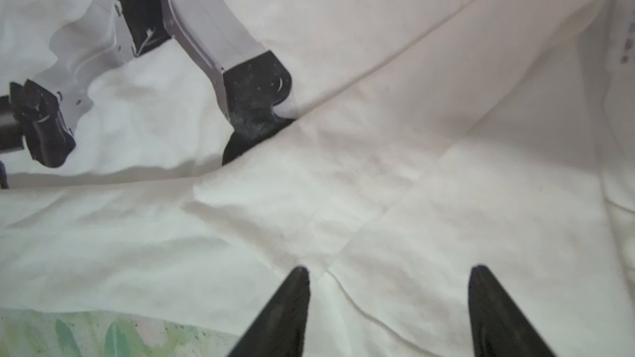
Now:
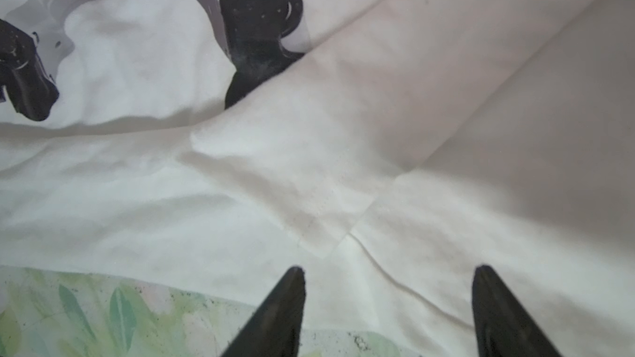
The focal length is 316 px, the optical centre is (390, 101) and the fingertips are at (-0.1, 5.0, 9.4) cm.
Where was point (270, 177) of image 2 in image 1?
[261, 224]
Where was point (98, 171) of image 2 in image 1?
[110, 219]
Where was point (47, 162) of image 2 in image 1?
[63, 212]
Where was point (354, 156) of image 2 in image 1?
[331, 207]
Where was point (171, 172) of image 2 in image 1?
[173, 218]
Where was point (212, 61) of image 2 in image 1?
[213, 122]
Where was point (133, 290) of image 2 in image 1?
[129, 324]
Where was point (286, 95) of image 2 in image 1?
[276, 156]
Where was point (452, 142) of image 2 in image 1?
[408, 198]
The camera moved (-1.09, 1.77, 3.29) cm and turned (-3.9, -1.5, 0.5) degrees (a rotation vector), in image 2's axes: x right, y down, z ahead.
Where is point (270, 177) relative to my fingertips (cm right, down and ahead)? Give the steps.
Same point in image 1: (261, 224)
Lens distortion: small, but non-square pixels can throw off triangulation
Depth by eye ≈ 14.5 cm
Right of the camera ≈ -5.5 cm
Down from the camera ≈ 3.2 cm
Offset = (right, down, depth) − fingertips = (-5.5, 3.2, 14.5) − (-0.1, 5.0, 9.4) = (-5.4, -1.8, 5.1) cm
Would the fingertips close on that exact spot? no
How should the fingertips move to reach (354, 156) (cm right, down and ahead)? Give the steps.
Same point in image 1: (331, 207)
Lens distortion: small, but non-square pixels can throw off triangulation
Depth by eye ≈ 13.7 cm
Right of the camera ≈ -1.5 cm
Down from the camera ≈ 2.2 cm
Offset = (right, down, depth) − fingertips = (-1.5, 2.2, 13.7) − (-0.1, 5.0, 9.4) = (-1.4, -2.8, 4.3) cm
Would the fingertips close on that exact spot? no
